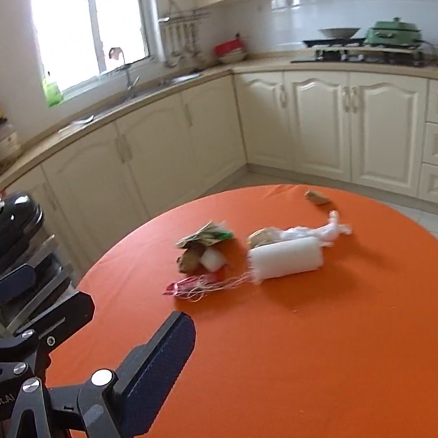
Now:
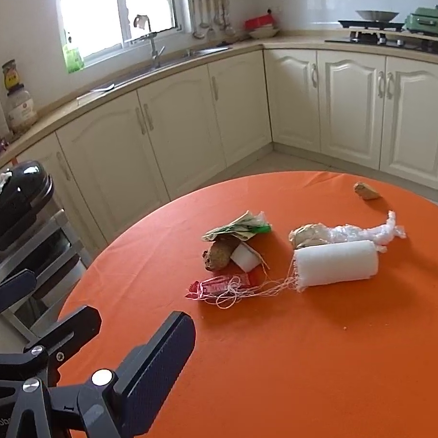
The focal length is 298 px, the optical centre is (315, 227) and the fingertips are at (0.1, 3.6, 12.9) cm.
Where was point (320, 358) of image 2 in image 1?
[273, 336]
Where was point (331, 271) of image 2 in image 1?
[281, 265]
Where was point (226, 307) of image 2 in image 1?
[195, 300]
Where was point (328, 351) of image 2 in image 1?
[280, 330]
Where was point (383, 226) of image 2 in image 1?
[328, 225]
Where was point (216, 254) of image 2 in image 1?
[187, 258]
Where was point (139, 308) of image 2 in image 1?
[127, 309]
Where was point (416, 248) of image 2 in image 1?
[361, 242]
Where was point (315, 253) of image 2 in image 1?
[267, 251]
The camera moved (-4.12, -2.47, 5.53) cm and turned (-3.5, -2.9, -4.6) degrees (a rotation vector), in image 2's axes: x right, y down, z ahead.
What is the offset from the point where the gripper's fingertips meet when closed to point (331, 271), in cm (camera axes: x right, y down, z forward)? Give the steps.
In image 1: (281, 265)
Lens distortion: small
Corrected for the turn = (281, 265) rotated by (3.5, 2.9, 4.6) degrees = (294, 244)
Parallax in x = 294 - 331 = -37 px
Pixels from centre = 294 - 315 = -21 px
Depth = (focal length * move right - pixels from centre * move ahead) / parallax = (298 * (-4.12) - (-21) * 5.53) / (-37) = (-1227.76 - (-116.13)) / (-37) = -1111.63 / (-37) = 30.0 cm
Right of the camera = (x - centre x) * depth / focal length = (331 - 315) * 30.0 / 298 = 1.6 cm
Down from the camera = (y - centre y) * depth / focal length = (271 - 227) * 30.0 / 298 = 4.4 cm
Offset = (right, down, depth) - fingertips = (1.6, 4.4, 30.0) - (0.1, 3.6, 12.9) = (1.5, 0.8, 17.1) cm
Between the fingers? no
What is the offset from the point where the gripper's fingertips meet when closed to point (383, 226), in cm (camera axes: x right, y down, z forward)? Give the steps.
In image 1: (328, 225)
Lens distortion: small
Corrected for the turn = (328, 225) rotated by (3.5, 2.9, 4.6) degrees = (344, 208)
Parallax in x = 344 - 383 = -39 px
Pixels from centre = 344 - 315 = 29 px
Depth = (focal length * move right - pixels from centre * move ahead) / parallax = (298 * (-4.12) - 29 * 5.53) / (-39) = (-1227.76 - 160.37) / (-39) = -1388.13 / (-39) = 35.6 cm
Right of the camera = (x - centre x) * depth / focal length = (383 - 315) * 35.6 / 298 = 8.1 cm
Down from the camera = (y - centre y) * depth / focal length = (226 - 227) * 35.6 / 298 = -0.1 cm
Offset = (right, down, depth) - fingertips = (8.1, -0.1, 35.6) - (0.1, 3.6, 12.9) = (8.0, -3.7, 22.7) cm
Between the fingers? no
